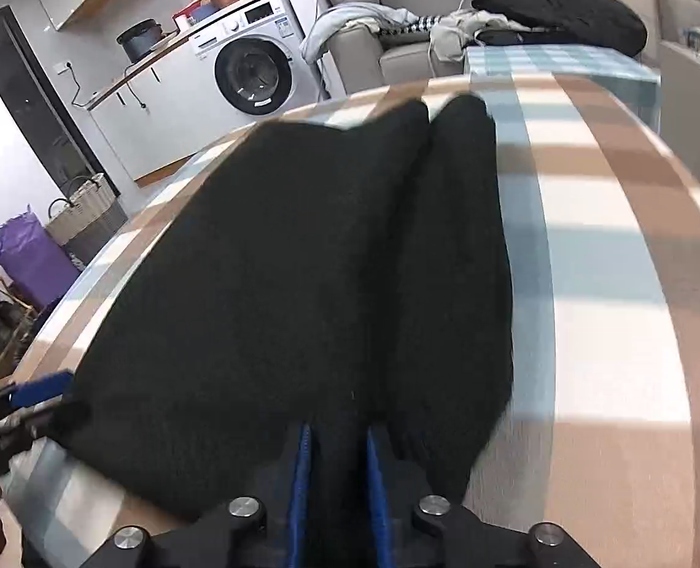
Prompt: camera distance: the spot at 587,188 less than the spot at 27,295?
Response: Yes

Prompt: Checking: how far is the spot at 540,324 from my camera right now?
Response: ~15.3 cm

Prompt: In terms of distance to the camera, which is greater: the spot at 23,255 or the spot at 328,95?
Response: The spot at 328,95

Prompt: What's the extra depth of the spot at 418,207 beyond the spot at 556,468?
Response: ~9.0 cm

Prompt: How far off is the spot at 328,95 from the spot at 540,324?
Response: ~233.2 cm

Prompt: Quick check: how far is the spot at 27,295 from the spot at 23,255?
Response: ~19.2 cm

